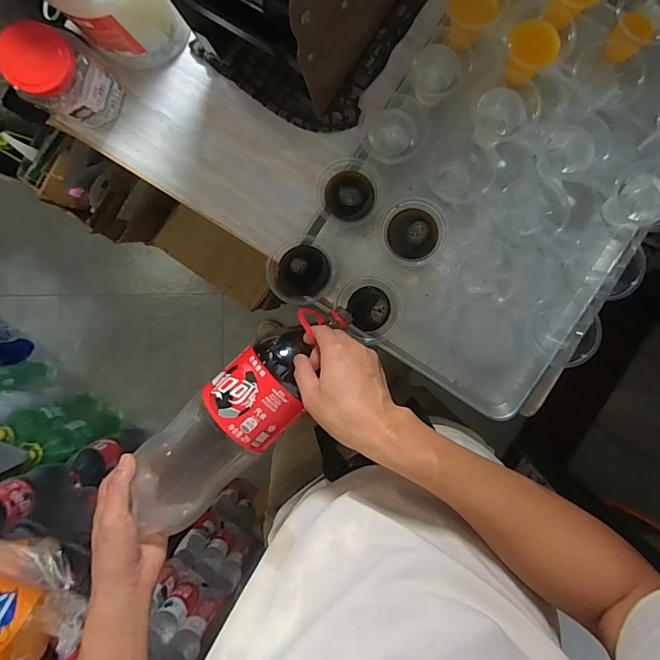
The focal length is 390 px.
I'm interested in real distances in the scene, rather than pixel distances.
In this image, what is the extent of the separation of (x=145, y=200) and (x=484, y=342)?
0.91 m

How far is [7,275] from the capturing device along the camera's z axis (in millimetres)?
1568

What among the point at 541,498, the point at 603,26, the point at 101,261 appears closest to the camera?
the point at 541,498

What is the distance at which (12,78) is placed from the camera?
0.52 metres

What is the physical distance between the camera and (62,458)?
51.85 inches

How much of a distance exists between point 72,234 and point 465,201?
4.891 feet

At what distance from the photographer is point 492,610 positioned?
0.948ft

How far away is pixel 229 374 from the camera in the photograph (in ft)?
1.55

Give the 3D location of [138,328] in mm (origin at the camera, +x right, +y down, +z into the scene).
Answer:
(-689, -21, 1526)

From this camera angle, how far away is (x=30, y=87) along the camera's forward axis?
0.53 m

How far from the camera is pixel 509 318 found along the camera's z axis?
563 millimetres

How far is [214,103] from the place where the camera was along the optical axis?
1.986ft

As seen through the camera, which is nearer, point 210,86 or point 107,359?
point 210,86

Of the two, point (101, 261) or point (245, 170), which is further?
point (101, 261)

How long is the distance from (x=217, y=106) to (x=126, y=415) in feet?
4.11

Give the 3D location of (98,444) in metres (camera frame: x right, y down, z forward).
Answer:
(-0.703, 0.342, 1.343)

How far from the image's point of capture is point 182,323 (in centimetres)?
150.0

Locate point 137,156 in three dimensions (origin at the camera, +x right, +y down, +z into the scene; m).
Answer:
(-0.301, -0.279, 0.632)

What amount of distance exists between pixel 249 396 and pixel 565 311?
1.474ft

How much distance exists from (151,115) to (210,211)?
7.20 inches

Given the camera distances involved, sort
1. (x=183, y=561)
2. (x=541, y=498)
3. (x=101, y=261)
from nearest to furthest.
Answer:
(x=541, y=498) < (x=183, y=561) < (x=101, y=261)

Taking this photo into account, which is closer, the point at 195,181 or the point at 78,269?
the point at 195,181

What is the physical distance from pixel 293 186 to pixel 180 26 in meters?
0.29
